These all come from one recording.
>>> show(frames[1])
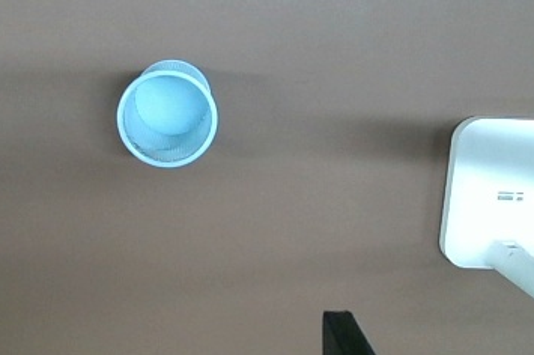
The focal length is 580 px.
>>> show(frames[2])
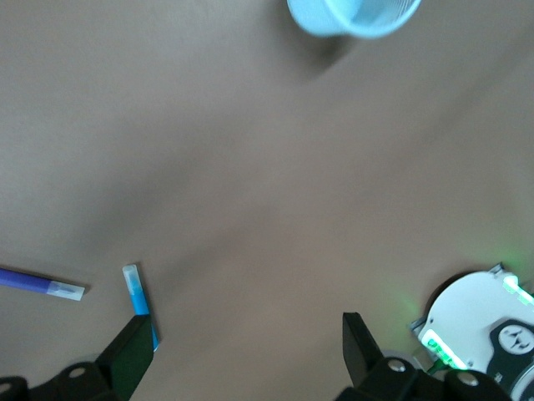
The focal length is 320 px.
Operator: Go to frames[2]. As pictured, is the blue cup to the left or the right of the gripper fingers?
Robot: Right
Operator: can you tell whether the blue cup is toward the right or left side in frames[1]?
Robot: Left
